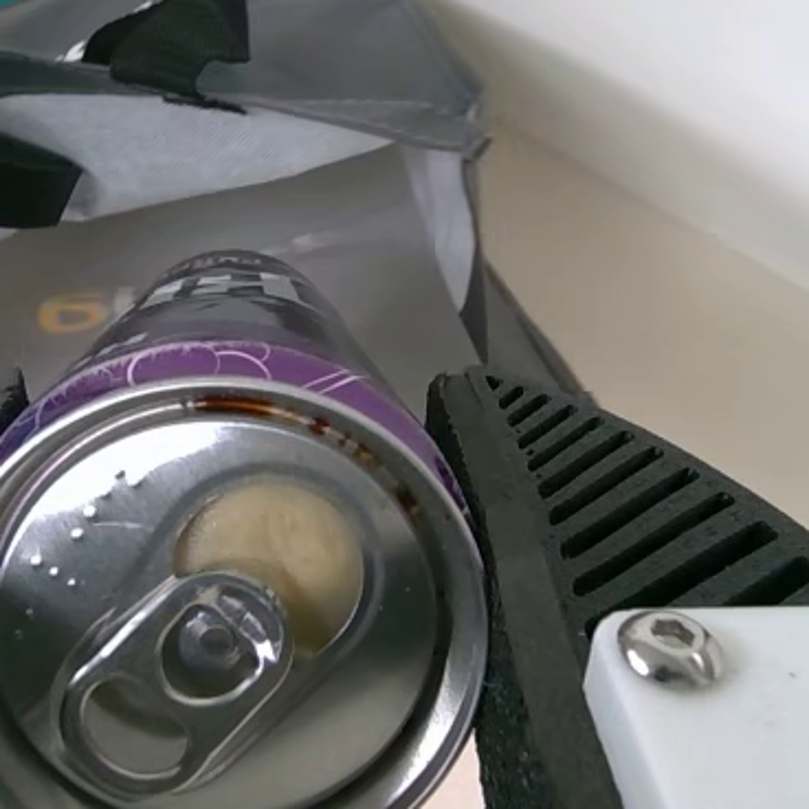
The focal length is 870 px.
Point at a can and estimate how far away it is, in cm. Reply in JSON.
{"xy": [209, 614], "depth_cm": 8.1}
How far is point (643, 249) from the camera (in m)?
0.500
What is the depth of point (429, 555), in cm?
8.5
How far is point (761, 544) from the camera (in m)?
0.081
